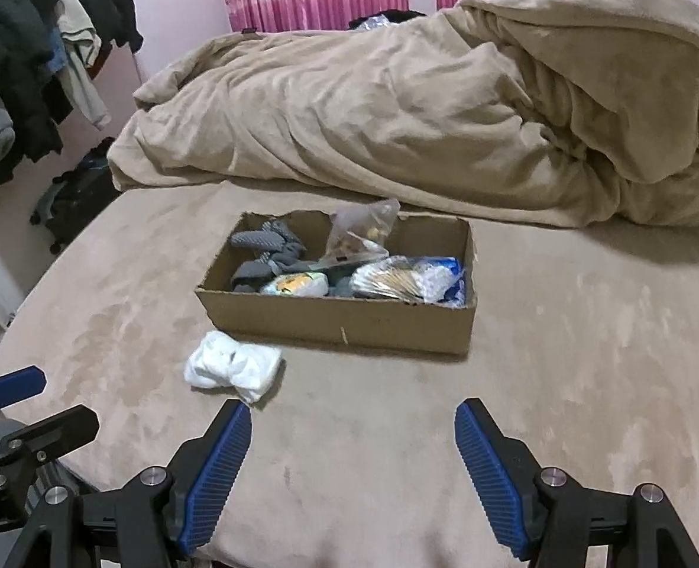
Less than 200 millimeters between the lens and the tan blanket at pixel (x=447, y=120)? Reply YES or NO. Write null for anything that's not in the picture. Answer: NO
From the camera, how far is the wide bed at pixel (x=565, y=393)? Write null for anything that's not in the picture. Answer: 272 millimeters
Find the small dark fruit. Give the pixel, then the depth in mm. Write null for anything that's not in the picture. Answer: null
